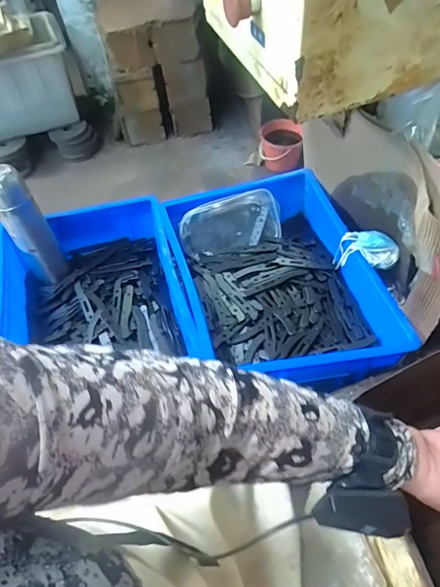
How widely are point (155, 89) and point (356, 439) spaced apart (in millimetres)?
2166

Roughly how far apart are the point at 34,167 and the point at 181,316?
1848mm

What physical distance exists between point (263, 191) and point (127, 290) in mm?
322

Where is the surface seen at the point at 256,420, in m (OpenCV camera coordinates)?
(0.024, 0.083, 0.270)

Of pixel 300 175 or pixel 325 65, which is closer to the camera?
pixel 325 65

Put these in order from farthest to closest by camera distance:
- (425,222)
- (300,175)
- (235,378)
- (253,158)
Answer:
(253,158) > (300,175) > (425,222) > (235,378)

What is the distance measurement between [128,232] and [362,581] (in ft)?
2.290

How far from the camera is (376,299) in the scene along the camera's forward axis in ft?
2.162

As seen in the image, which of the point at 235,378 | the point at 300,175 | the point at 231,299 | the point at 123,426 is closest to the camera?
the point at 123,426

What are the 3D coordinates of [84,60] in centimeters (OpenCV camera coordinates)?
(-72.3, -124.3, 225.7)

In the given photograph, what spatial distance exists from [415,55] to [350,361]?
14.62 inches

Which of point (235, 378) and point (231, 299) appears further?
point (231, 299)

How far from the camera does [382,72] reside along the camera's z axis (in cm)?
44.7

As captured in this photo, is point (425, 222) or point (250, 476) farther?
point (425, 222)

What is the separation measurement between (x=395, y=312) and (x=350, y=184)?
228mm

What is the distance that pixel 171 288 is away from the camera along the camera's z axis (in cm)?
68.1

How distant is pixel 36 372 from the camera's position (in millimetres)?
190

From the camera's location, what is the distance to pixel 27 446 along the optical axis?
0.175 metres

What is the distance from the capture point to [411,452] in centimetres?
35.1

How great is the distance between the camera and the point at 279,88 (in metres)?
0.472

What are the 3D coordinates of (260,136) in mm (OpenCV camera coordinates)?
(206, -794, 2129)

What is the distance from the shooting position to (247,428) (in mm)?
267

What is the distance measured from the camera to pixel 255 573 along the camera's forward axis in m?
0.571
